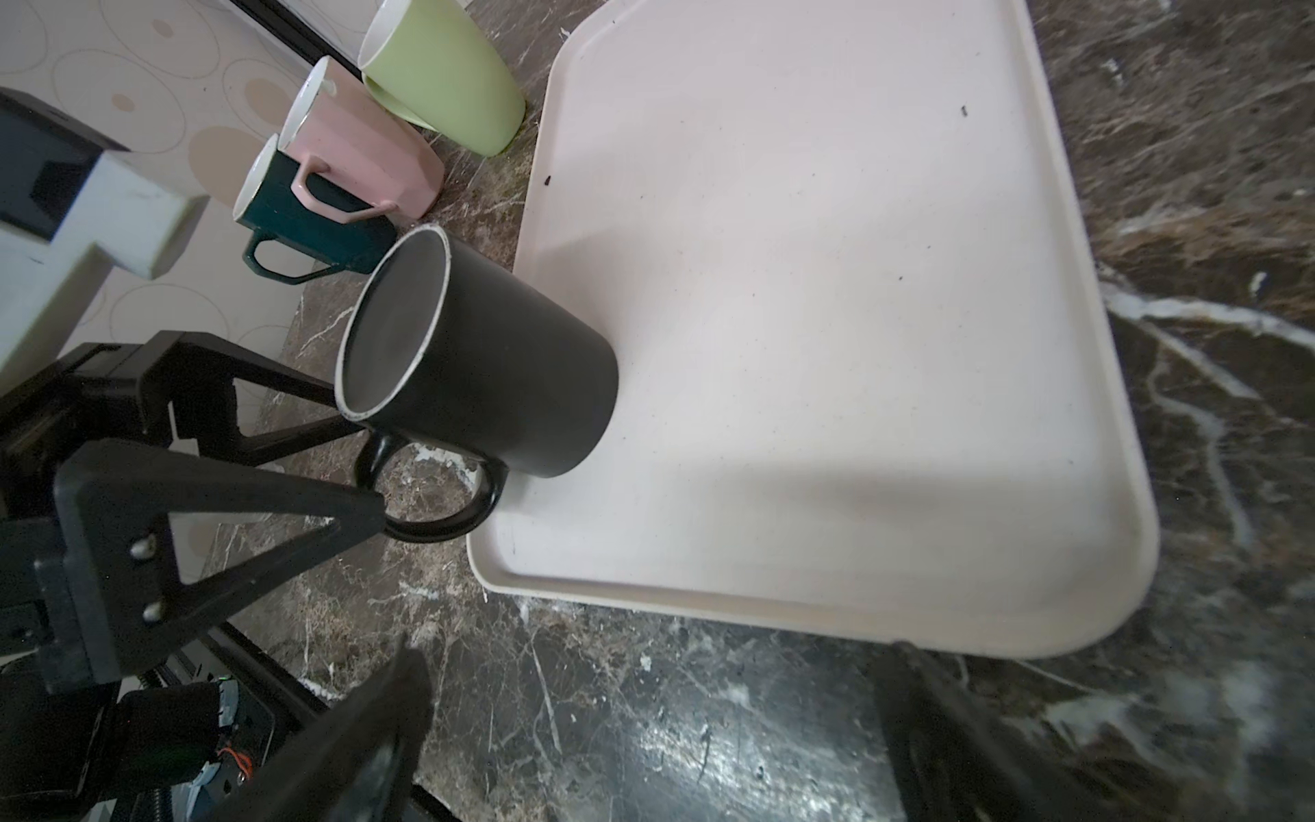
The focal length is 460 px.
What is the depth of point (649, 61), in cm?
30.4
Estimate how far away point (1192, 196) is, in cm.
13.1
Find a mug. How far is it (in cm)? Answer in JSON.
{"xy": [472, 369], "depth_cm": 17.4}
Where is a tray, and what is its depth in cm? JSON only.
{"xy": [805, 220], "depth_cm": 20.0}
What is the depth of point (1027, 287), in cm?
14.5
